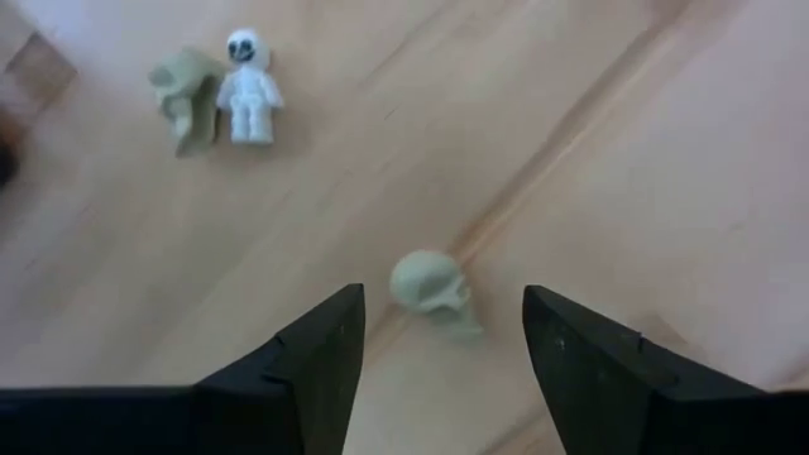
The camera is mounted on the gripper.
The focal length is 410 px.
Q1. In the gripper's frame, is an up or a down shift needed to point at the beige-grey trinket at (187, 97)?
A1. Shift up.

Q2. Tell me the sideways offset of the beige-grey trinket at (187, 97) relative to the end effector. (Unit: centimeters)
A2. About 7.9 cm to the left, I think.

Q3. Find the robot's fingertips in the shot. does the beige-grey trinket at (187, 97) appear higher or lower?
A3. The beige-grey trinket at (187, 97) is higher in the shot.

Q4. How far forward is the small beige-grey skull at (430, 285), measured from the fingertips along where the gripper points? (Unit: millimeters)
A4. 12 mm.

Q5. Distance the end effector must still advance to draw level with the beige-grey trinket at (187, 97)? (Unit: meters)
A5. Roughly 0.036 m.

